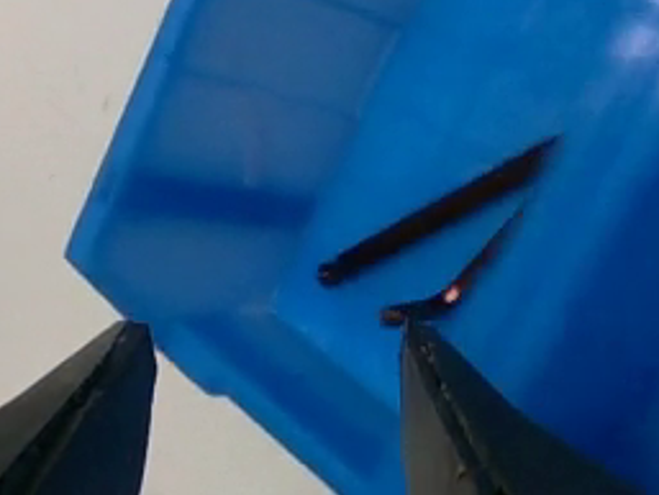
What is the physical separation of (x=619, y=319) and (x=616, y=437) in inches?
2.72

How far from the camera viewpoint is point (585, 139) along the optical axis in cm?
23.9

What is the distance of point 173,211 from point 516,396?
6.19 inches

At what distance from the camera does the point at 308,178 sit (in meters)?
0.407

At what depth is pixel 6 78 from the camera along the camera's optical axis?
0.548 meters

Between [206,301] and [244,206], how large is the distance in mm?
43

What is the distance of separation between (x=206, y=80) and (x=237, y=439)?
0.174 meters

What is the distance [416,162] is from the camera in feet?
1.287

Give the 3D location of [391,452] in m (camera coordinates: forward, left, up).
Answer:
(0.362, -0.022, -0.074)

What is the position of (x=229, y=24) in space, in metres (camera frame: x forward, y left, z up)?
(0.334, 0.033, 0.075)

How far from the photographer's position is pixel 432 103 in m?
0.388

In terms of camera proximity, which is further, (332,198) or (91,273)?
(332,198)

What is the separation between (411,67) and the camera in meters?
0.394

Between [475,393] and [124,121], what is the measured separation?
9.60 inches

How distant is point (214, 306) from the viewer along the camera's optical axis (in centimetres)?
40.8

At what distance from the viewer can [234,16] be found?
335 mm

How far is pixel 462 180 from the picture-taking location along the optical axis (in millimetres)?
380

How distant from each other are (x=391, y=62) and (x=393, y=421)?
0.141m

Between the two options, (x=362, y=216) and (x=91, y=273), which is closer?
(x=91, y=273)

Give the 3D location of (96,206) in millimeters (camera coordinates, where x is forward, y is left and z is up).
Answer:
(343, 80, 14)
